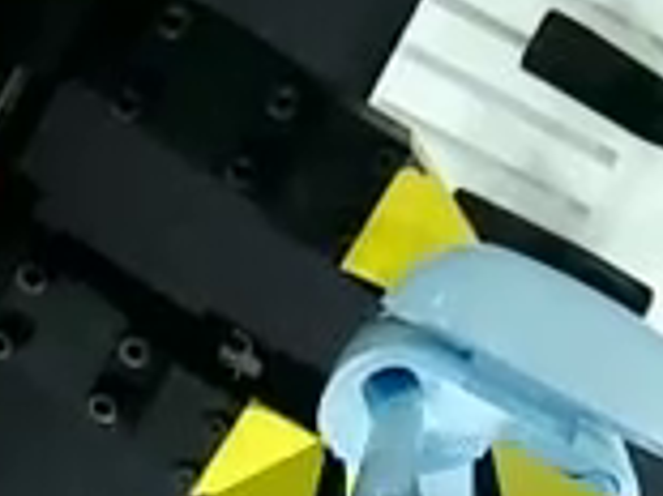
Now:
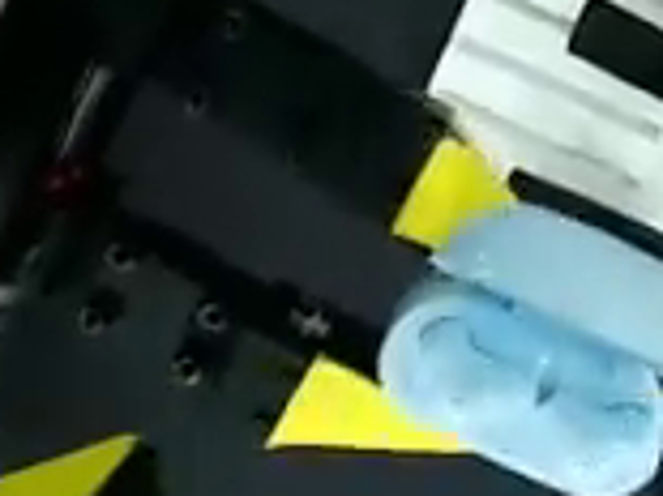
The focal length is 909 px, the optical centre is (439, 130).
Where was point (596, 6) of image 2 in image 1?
[554, 21]
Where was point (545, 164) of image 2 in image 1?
[491, 186]
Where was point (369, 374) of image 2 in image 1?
[308, 424]
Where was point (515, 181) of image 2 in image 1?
[465, 208]
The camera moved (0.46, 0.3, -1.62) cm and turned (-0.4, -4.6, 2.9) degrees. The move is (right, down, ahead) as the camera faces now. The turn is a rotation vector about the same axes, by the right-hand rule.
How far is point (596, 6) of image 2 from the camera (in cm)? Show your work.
Match in image 1: (554, 21)
Lens distortion: small
Corrected for the turn = (554, 21) rotated by (0.4, 4.6, -2.9) degrees = (623, 5)
Shift in x = 623 - 596 = 27 px
Pixels from centre = 623 - 439 = 184 px
Depth = (focal length · move right - pixels from centre · move ahead) / shift = (909 · 0.46 - 184 · (-1.62)) / 27 = (418.14 - (-298.08)) / 27 = 716.22 / 27 = 26.5 cm
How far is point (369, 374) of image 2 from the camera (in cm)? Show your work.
Match in image 1: (308, 424)
Lens distortion: too large to triangulate
Estimated depth ≈ 15.4 cm
